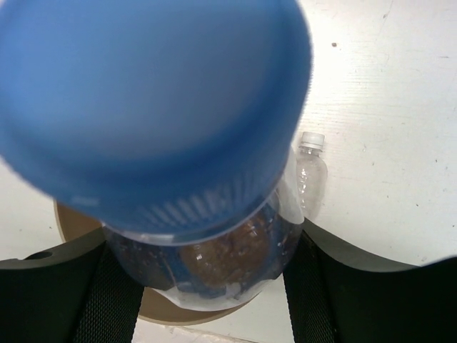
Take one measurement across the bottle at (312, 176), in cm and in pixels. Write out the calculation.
Real size ≈ 4.4 cm
Edges: (297, 176), (327, 176)
Size in pixels = 327 - 297 = 30 px
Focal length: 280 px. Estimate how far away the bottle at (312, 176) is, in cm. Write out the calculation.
Depth = focal length × real size / size in pixels = 280 × 4.4 / 30 = 41.1 cm
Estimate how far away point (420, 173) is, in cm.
39.3
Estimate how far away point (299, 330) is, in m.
0.102
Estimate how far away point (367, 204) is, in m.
0.412
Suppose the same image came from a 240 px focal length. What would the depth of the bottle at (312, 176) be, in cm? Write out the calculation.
Depth = focal length × real size / size in pixels = 240 × 4.4 / 30 = 35.2 cm
